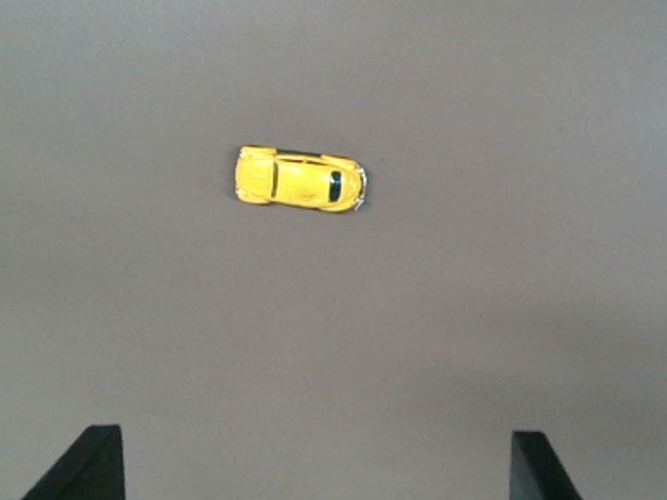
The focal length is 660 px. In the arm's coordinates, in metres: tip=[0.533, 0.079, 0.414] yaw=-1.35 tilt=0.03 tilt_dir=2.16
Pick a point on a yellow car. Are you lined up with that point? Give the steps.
Yellow car: at (272, 176)
Going straight down, the gripper lands at: (361, 212)
Offset right in the image ≈ -0.072 m
Offset up in the image ≈ 0.035 m
Image right, in the arm's axes = (cos(yaw), sin(yaw)) = (cos(-1.35), sin(-1.35)) = (0.219, -0.976)
Image up, in the arm's axes = (-sin(yaw), cos(yaw)) = (0.976, 0.219)
Move = offset right * image right + offset up * image up = -0.072 * (0.219, -0.976) + 0.035 * (0.976, 0.219) = (0.018, 0.078) m
Target = tip + move = (0.533, 0.079) + (0.018, 0.078) = (0.551, 0.157) m
Length of the move = sqrt(0.018^2 + 0.078^2) = 0.080 m
Lined up (within 0.02 m)? 0.080 >= 0.02, so no
